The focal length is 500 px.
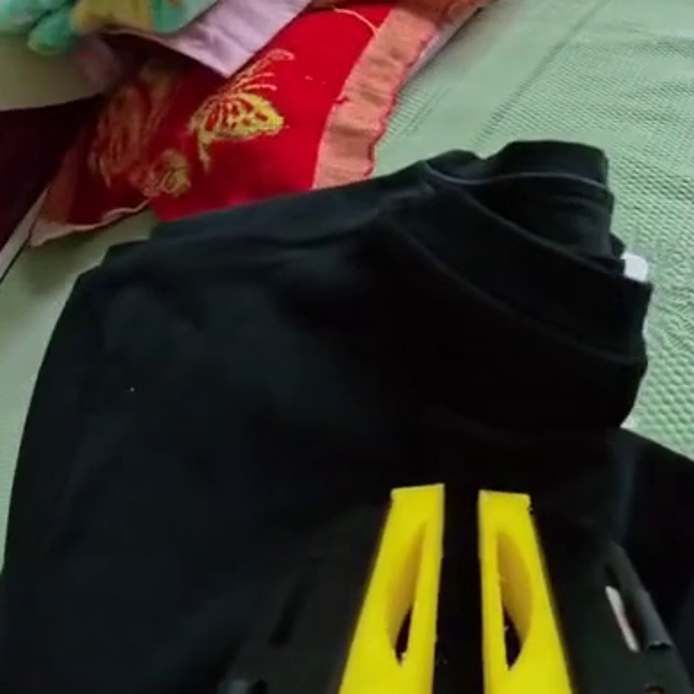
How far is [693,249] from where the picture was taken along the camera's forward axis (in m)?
0.324

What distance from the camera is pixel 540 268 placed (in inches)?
6.42

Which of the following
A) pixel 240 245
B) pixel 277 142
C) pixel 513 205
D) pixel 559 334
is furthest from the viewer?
pixel 277 142

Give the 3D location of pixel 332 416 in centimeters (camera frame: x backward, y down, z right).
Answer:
(-19.8, 2.7, -0.6)

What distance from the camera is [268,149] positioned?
0.475 meters

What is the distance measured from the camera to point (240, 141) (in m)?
0.482

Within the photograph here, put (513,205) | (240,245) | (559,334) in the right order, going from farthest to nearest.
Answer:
(240,245) → (513,205) → (559,334)

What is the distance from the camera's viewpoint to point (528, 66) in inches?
20.57

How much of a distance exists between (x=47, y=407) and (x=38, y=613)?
0.094 metres

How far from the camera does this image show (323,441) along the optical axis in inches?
7.73

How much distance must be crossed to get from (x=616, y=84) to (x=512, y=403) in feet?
1.580

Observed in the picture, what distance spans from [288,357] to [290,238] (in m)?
0.063

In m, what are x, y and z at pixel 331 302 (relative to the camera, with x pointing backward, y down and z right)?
(-0.215, -0.019, -0.007)

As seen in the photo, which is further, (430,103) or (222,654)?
(430,103)

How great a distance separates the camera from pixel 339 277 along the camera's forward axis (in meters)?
0.217

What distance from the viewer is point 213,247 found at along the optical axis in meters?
0.249

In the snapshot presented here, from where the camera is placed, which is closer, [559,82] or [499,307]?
[499,307]

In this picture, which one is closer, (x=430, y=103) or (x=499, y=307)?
(x=499, y=307)

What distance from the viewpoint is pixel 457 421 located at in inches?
7.00

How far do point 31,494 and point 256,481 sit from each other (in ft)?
0.374

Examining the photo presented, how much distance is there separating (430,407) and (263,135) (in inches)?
15.17

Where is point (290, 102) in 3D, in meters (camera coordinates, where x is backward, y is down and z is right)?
(-0.482, -0.240, -0.063)

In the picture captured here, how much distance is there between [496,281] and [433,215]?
4.2 cm
